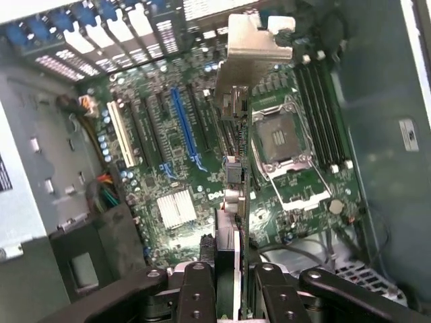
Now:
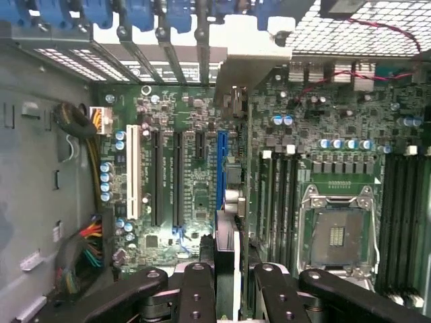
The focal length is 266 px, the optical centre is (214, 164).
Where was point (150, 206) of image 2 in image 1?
[141, 156]
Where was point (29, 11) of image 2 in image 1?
[28, 35]
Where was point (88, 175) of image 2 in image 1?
[91, 145]
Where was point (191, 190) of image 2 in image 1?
[165, 136]
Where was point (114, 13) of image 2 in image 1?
[74, 22]
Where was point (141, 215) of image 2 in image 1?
[136, 164]
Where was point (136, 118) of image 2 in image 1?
[112, 98]
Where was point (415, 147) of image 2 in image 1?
[307, 55]
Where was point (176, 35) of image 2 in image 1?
[114, 25]
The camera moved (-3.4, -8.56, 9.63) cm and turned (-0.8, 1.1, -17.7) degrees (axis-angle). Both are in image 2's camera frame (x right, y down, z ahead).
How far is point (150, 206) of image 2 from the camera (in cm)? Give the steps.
Match in image 1: (141, 156)
Lens distortion: small
Without the rotation = (141, 156) rotated by (0.8, -1.1, 17.7) degrees = (142, 130)
Parallax in y = 130 − 206 = -76 px
Pixels from centre = 130 − 164 = -34 px
Depth = (focal length × move down − pixels from centre × move ahead) ÷ parallax = (266 × (-8.56) − (-34) × 9.63) ÷ (-76) = (-2276.96 − (-327.42)) ÷ (-76) = -1949.54 ÷ (-76) = 25.7 cm
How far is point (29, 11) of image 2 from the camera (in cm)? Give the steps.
Match in image 1: (28, 35)
Lens distortion: small
Without the rotation = (28, 35) rotated by (0.8, -1.1, 17.7) degrees = (69, -24)
Parallax in x = 69 − 29 = 40 px
Pixels from centre = 69 − 214 = -145 px
Depth = (focal length × move right − pixels from centre × move ahead) ÷ parallax = (266 × (-3.4) − (-145) × 9.63) ÷ 40 = (-904.4 − (-1396.35)) ÷ 40 = 491.95 ÷ 40 = 12.3 cm
